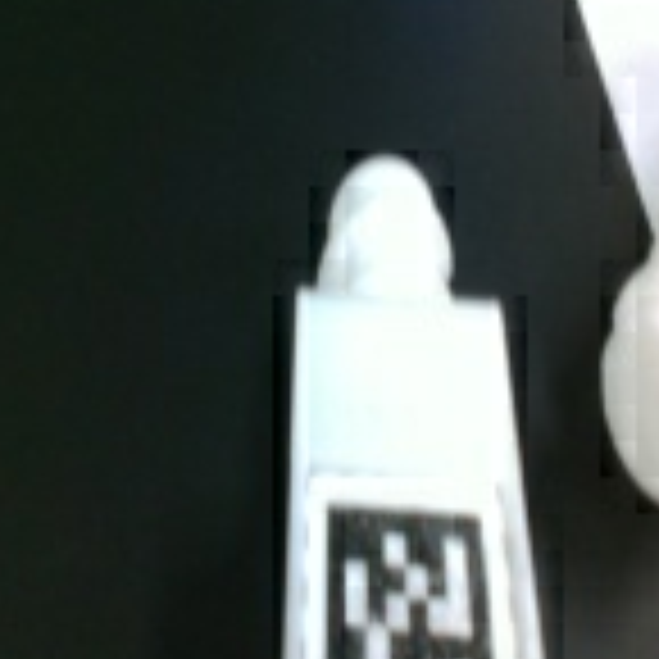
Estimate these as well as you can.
Question: Any idea how far the spot located at (402, 497) is from point (470, 379)?
Answer: About 1.6 centimeters apart.

Question: how far apart point (52, 388) and point (597, 197)
Answer: Best guess: 11.6 centimeters.

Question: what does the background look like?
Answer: it's a plain, very dark surface that looks almost black.

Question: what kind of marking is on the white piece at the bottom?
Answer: it has a black and white square pattern that looks like a fiducial marker.

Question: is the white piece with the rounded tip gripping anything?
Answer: no, it doesn't look like it's holding anything.

Question: What is the depth value of the spot located at (402, 497)?
Answer: That's 9.0 centimeters.

